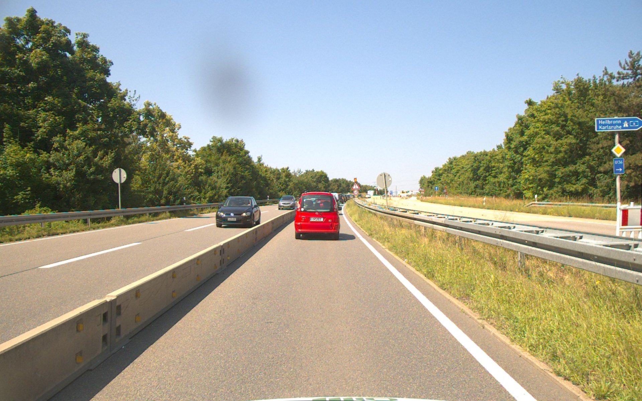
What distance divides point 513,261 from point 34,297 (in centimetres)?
730

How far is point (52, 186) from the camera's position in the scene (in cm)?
2870

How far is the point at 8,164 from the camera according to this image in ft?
90.2

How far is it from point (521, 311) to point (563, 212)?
29.9 meters

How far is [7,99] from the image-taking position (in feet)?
102

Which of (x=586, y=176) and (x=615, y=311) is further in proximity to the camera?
(x=586, y=176)

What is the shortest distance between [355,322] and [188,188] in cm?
5275

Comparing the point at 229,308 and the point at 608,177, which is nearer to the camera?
the point at 229,308

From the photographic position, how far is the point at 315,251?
15295 mm

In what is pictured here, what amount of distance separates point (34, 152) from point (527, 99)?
50444 mm

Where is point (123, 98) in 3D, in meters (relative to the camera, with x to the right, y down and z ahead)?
(-14.94, -6.93, 39.70)

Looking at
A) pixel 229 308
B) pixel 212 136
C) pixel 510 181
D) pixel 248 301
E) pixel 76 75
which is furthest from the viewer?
pixel 212 136

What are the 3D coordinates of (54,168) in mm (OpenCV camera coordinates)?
(-15359, -1522, 30537)

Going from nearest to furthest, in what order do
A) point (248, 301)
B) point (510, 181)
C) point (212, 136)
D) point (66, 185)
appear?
point (248, 301)
point (66, 185)
point (510, 181)
point (212, 136)

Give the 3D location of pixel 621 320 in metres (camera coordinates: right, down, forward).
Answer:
(2.70, 1.08, 4.94)

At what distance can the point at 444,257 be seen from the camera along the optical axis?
11.3 m

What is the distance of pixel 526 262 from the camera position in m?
8.91

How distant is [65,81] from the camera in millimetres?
33808

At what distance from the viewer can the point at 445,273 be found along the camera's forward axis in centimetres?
956

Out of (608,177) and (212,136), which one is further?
(212,136)

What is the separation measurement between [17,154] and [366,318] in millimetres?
25682

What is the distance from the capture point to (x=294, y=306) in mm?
7587

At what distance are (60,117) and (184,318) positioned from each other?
30029mm
